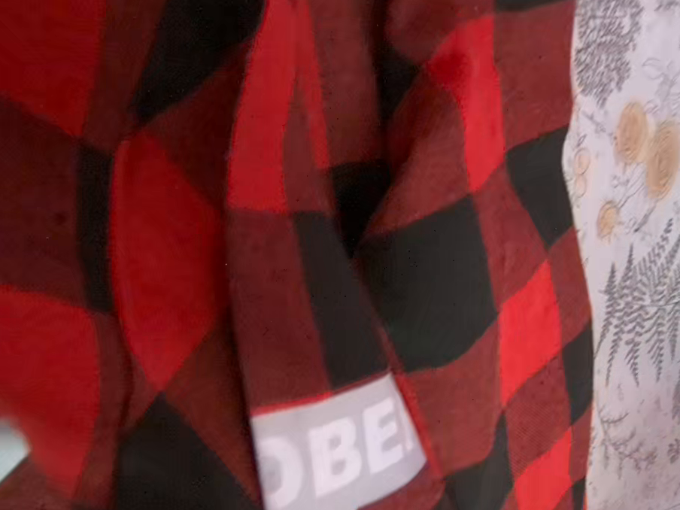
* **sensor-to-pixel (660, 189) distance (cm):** 26.6
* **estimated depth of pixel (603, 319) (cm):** 25.7
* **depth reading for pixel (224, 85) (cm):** 11.9
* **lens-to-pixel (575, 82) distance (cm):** 20.8
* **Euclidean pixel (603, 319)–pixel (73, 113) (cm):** 25.1
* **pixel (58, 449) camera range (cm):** 10.9
